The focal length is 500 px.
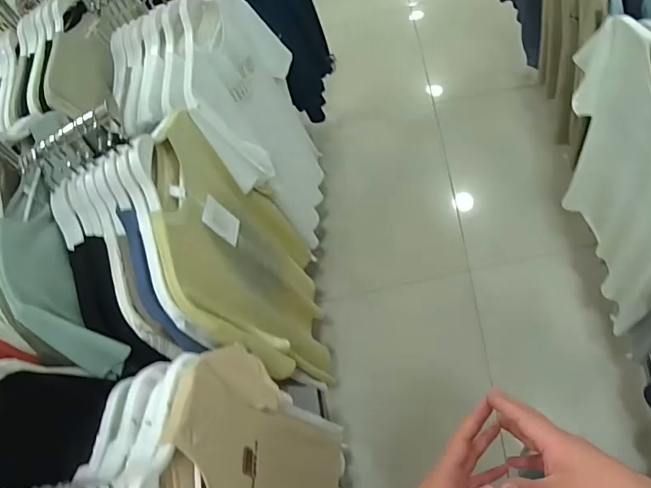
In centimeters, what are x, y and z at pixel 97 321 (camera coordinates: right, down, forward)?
(-38.2, 11.5, 76.3)

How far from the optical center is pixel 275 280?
1093 mm

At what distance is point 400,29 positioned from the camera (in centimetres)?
212.9

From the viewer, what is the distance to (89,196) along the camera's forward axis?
755 mm

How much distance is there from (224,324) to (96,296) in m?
0.223

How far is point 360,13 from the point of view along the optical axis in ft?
7.850

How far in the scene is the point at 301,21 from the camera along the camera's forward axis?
1.547 metres

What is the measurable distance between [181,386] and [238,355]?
0.143 meters

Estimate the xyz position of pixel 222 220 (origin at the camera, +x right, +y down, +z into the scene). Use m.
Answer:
(-0.195, -0.045, 0.933)

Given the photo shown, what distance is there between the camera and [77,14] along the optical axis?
0.991 meters

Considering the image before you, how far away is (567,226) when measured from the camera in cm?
146.6

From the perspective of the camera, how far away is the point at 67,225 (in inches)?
30.19

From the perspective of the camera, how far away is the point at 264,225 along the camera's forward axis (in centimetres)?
114.8

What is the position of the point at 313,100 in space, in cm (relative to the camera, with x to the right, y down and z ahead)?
(-5.3, -48.9, 166.7)
